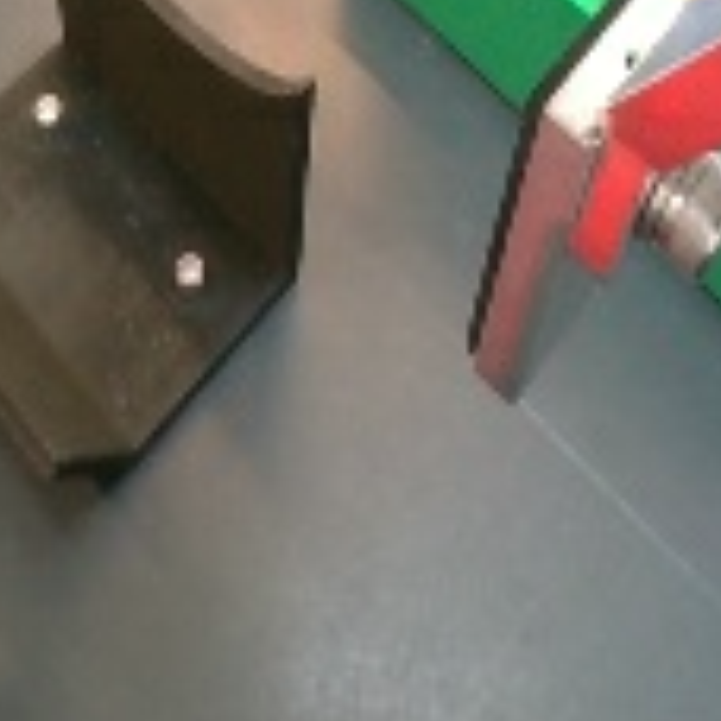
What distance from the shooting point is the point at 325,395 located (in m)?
0.327

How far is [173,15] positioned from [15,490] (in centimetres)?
12.4

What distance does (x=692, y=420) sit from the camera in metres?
0.340

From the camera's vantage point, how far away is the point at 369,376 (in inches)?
13.08

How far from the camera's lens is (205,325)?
32.4cm

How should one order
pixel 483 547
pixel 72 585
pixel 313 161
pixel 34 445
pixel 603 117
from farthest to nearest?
pixel 313 161 → pixel 483 547 → pixel 72 585 → pixel 34 445 → pixel 603 117

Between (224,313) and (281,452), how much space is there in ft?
0.132

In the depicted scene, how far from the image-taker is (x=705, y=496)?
32.9 cm

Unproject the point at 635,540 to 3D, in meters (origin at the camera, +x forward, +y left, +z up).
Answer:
(0.320, -0.084, -0.041)

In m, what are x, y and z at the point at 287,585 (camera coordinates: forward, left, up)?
(0.301, 0.023, -0.050)

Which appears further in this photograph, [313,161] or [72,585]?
[313,161]

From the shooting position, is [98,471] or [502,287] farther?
[98,471]

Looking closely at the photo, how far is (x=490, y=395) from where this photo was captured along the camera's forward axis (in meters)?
0.334

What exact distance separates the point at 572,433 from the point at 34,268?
0.601 ft

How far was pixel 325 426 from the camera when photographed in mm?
323

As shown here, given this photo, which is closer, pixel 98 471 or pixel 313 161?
pixel 98 471

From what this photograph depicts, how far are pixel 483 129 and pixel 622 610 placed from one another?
143 millimetres

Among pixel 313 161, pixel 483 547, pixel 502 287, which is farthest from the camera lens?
pixel 313 161

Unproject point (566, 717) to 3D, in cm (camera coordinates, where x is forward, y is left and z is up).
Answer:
(29.6, -5.8, -7.6)

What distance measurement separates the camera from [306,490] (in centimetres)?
31.4

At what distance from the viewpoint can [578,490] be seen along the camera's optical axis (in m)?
0.325
